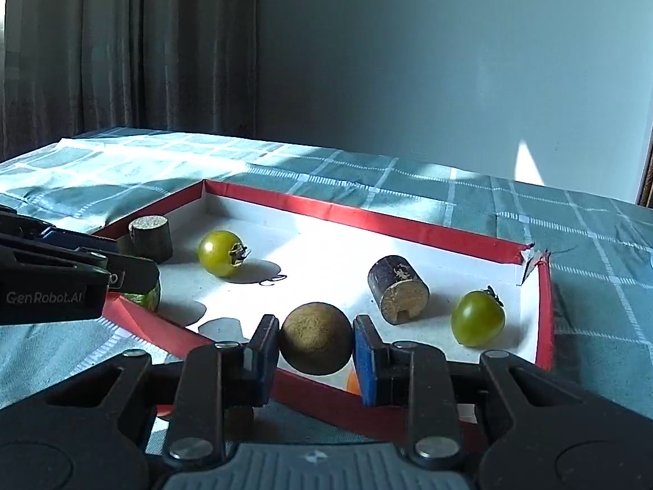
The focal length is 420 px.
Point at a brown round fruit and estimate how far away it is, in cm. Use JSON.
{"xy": [317, 332], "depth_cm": 13.3}
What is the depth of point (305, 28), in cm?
121.1
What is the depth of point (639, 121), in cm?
75.3
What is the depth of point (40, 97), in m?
0.870
